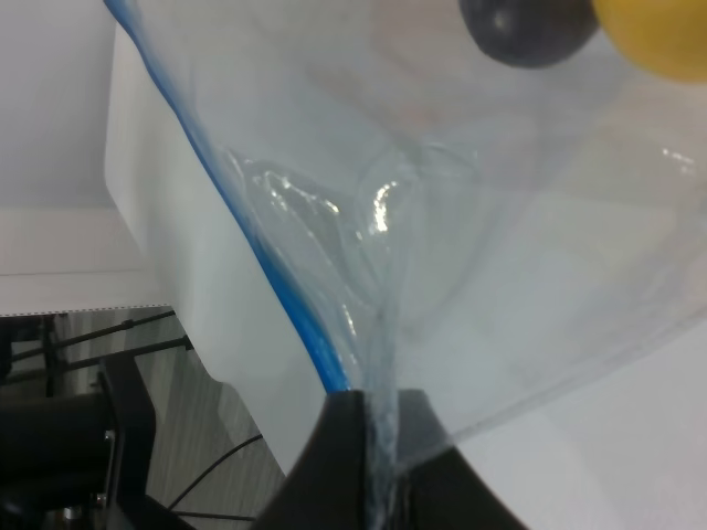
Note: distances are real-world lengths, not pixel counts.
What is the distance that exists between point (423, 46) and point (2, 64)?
0.659 metres

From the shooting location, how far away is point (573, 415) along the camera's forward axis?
0.242m

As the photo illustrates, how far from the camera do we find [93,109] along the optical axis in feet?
2.830

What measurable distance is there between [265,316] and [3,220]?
0.952m

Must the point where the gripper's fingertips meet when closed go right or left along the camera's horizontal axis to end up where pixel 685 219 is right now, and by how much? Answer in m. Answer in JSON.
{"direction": "right", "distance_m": 0.100}

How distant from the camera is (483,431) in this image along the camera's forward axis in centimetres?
28.0

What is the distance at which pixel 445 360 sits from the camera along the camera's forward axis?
11.22 inches

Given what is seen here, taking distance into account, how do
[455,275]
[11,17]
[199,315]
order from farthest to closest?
[11,17], [199,315], [455,275]

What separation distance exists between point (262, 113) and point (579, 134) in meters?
0.214

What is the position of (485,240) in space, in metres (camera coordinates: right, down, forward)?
(0.052, -0.010, 0.269)

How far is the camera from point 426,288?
11.52 inches

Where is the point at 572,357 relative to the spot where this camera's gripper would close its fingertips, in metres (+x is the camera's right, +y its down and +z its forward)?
(0.075, 0.003, 0.123)

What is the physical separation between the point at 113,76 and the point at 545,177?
0.666 m

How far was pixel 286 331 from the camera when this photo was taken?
1.407 feet

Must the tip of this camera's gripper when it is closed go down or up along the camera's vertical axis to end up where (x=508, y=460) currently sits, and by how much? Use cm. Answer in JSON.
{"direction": "down", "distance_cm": 4.8}

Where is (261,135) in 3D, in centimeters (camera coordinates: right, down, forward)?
(-5.6, -7.7, 39.7)

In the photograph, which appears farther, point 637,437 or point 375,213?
point 375,213

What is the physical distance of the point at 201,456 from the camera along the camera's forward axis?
2023 mm

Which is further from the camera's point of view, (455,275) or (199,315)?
(199,315)

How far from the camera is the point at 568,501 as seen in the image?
24.4 cm

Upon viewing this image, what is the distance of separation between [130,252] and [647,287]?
4.258 feet

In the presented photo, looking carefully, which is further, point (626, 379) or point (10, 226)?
point (10, 226)

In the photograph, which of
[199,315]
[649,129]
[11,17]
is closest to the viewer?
[649,129]

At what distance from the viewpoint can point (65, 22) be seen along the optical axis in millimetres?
760

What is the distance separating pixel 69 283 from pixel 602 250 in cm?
136.8

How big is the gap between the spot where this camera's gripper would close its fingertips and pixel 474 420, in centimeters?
17.0

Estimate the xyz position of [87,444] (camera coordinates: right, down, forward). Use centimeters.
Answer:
(-22.6, 15.1, 57.4)
